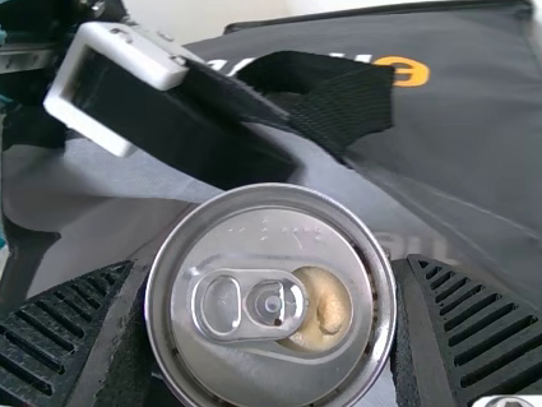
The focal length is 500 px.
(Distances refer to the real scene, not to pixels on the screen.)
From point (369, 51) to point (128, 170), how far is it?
187 mm

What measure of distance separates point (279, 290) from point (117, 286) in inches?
1.34

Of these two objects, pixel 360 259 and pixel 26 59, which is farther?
pixel 26 59

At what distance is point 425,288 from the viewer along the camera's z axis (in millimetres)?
100

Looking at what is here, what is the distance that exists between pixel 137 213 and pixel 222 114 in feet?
0.191

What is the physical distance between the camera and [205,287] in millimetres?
105

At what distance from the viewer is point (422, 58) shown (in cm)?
31.3

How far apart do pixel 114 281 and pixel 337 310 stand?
0.048 metres

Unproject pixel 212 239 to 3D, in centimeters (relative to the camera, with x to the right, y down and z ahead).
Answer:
(-1.3, 0.8, 11.1)

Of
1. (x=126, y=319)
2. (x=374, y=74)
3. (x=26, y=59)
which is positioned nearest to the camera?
(x=126, y=319)

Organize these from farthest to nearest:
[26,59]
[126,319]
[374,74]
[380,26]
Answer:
[380,26] > [374,74] > [26,59] > [126,319]

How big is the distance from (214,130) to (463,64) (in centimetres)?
17.9

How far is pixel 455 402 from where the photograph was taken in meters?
0.069

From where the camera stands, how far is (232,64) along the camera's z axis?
13.36 inches

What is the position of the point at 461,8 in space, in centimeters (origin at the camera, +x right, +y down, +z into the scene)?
(16.1, -16.5, 42.3)

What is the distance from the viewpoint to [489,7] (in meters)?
0.425

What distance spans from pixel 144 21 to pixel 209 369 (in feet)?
2.636

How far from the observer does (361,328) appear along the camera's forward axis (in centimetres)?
10.2

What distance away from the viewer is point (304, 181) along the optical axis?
224 millimetres

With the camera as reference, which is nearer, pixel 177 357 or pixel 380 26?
pixel 177 357

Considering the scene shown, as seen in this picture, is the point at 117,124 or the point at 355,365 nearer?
the point at 355,365

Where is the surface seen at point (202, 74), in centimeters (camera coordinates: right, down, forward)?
(-2.8, -5.2, 21.0)

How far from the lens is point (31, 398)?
7.4 centimetres
